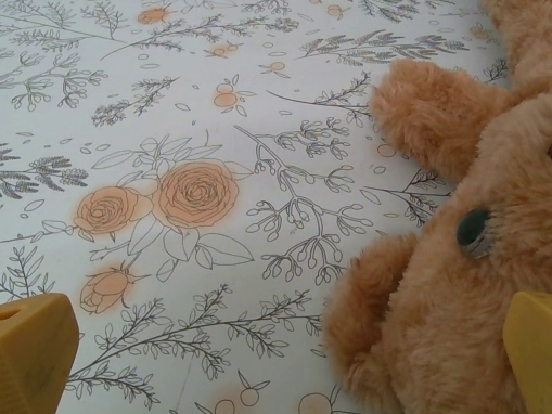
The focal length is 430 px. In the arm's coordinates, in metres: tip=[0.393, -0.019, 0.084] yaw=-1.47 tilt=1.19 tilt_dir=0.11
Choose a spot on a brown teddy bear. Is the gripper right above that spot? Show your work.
Brown teddy bear: at (537, 217)
Spot straight below the gripper: (293, 396)
Gap right in the picture ≈ 0.055 m
Gap up in the picture ≈ 0.017 m
Picture right, in the arm's axes = (cos(yaw), sin(yaw)) = (cos(-1.47), sin(-1.47)) = (0.101, -0.995)
Picture up, in the arm's axes = (-sin(yaw), cos(yaw)) = (0.995, 0.101)
Move = gap right × picture right + gap up × picture up = 0.055 × (0.101, -0.995) + 0.017 × (0.995, 0.101) = (0.022, -0.053) m
Goal = tip + move = (0.393, -0.019) + (0.022, -0.053) = (0.415, -0.072) m
Distance to move = √(0.022² + (-0.053)²) = 0.057 m
Lined up (within 0.02 m)? 0.057 ≥ 0.02, so no
